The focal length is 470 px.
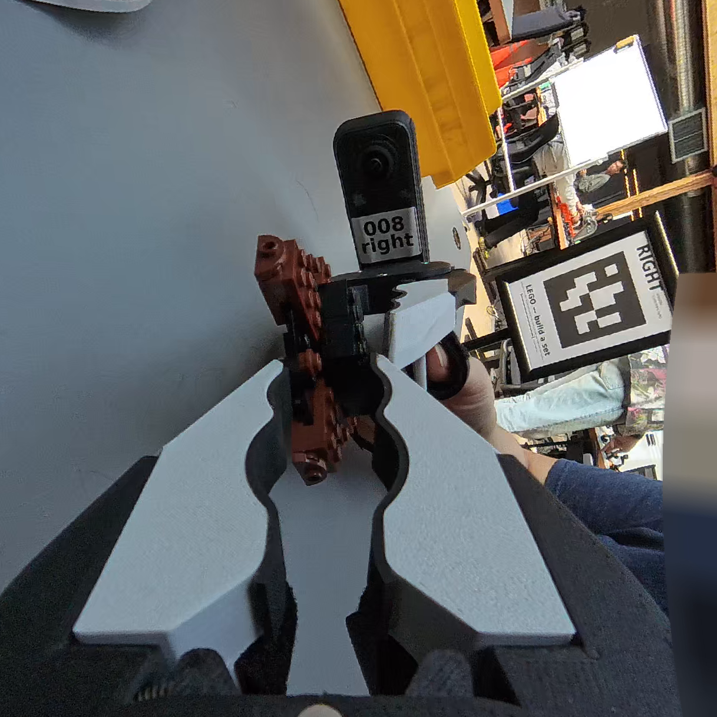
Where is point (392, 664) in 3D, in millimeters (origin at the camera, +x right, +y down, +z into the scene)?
(20, 183, 267)

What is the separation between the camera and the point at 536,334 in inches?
40.85

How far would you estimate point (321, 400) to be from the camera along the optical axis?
0.135 m

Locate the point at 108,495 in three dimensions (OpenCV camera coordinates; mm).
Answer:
(-45, 25, 81)

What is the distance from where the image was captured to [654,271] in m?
0.940

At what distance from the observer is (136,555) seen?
70mm

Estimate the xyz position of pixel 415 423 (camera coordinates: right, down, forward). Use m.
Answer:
(0.012, 0.015, 0.103)

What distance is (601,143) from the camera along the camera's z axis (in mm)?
3731

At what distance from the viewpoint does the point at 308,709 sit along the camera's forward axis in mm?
49

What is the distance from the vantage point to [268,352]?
276mm

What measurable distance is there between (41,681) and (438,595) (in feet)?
0.172

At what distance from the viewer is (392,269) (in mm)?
284

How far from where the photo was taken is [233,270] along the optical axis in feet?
0.868

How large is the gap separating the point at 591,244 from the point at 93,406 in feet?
3.395

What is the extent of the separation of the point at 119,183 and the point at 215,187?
0.219ft
